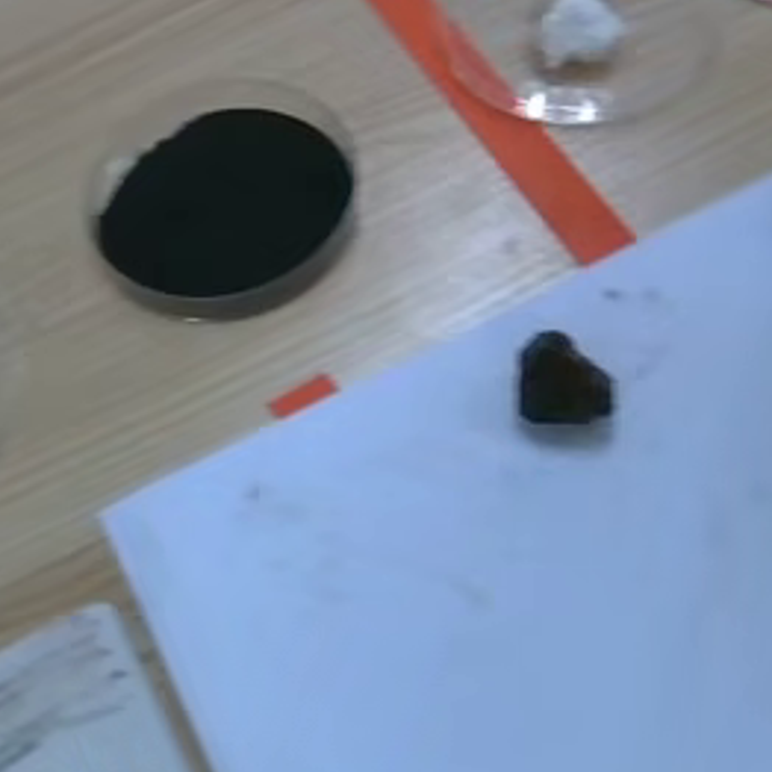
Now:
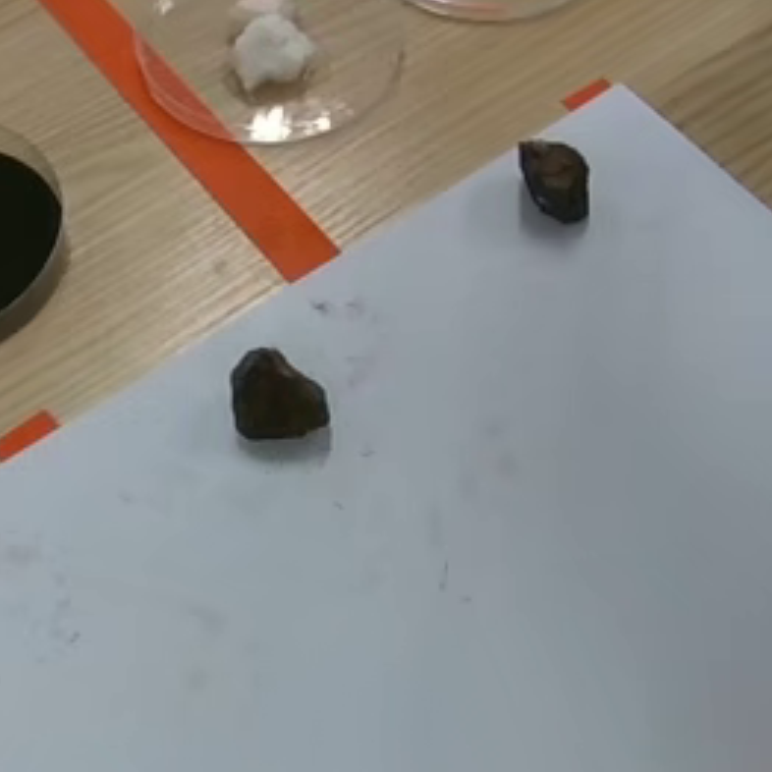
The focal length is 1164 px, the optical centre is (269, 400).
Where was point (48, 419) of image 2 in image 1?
[327, 383]
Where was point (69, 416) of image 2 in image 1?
[348, 382]
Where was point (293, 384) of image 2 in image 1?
[579, 370]
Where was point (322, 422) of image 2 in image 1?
[607, 410]
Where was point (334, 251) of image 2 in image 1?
[631, 238]
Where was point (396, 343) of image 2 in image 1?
[690, 337]
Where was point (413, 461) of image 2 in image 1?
[701, 460]
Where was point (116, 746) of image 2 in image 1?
[373, 709]
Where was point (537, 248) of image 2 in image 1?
out of view
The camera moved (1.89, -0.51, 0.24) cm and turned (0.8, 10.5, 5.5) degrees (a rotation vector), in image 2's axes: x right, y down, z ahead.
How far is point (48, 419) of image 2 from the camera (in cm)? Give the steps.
Match in image 1: (327, 383)
Lens distortion: small
Without the rotation = (327, 383) rotated by (-0.8, -10.5, -5.5) degrees = (112, 404)
Disparity in x = 112 - 48 = 64 px
Pixels from centre = 112 - 269 = -157 px
Depth = (focal length * move right - pixels from centre * move ahead) / disparity = (1164 * 1.89 - (-157) * 0.24) / 64 = (2199.96 - (-37.68)) / 64 = 2237.64 / 64 = 35.0 cm
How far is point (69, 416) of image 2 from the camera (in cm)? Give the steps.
Match in image 1: (348, 382)
Lens distortion: small
Without the rotation = (348, 382) rotated by (-0.8, -10.5, -5.5) degrees = (133, 401)
Disparity in x = 133 - 69 = 64 px
Pixels from centre = 133 - 269 = -136 px
Depth = (focal length * move right - pixels from centre * move ahead) / disparity = (1164 * 1.89 - (-136) * 0.24) / 64 = (2199.96 - (-32.64)) / 64 = 2232.6 / 64 = 34.9 cm
